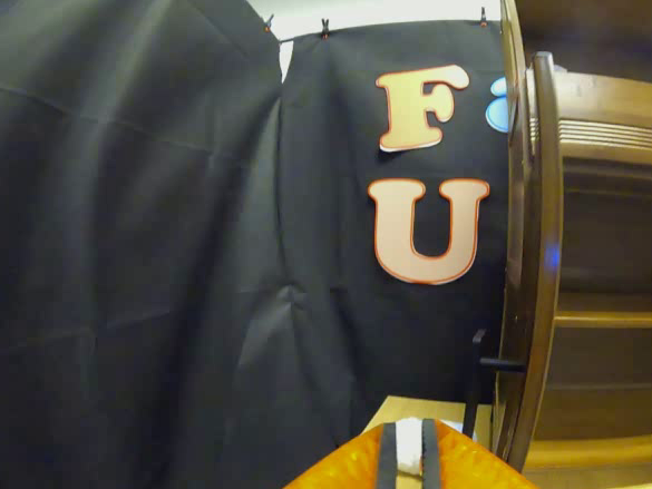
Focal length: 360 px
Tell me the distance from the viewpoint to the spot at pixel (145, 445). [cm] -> 54.7
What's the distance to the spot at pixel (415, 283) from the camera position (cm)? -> 95.6
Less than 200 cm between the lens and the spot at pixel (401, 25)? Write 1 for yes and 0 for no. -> 1
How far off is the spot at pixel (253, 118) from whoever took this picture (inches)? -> 37.4
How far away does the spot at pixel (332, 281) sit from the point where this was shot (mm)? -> 1061
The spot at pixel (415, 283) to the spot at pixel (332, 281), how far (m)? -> 0.249
